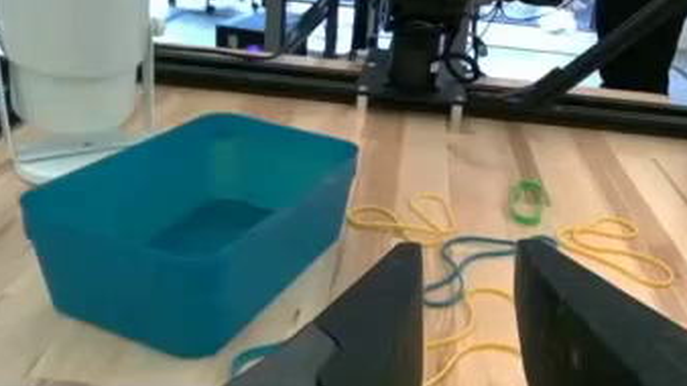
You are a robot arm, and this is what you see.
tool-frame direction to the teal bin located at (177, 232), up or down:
down
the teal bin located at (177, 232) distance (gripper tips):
15 inches
